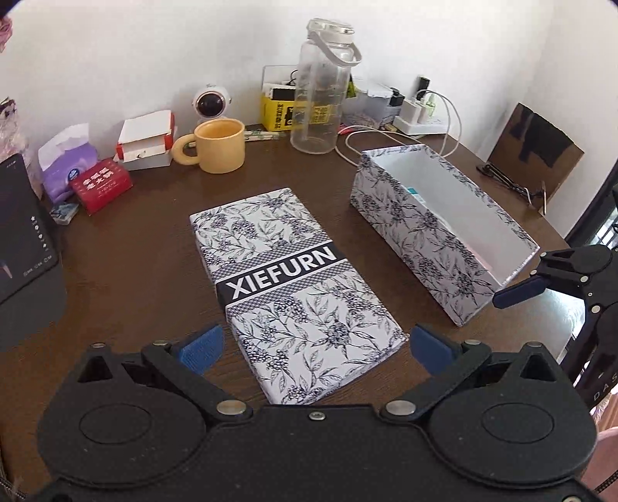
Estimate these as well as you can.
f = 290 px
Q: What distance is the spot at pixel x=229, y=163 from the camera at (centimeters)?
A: 48.2 centimeters
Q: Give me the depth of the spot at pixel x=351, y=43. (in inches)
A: 16.2 inches
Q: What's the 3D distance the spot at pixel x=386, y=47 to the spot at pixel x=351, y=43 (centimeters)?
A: 29.8 centimeters
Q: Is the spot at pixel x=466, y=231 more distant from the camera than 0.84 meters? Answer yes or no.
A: No
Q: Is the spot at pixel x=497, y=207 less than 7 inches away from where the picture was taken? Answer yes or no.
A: No
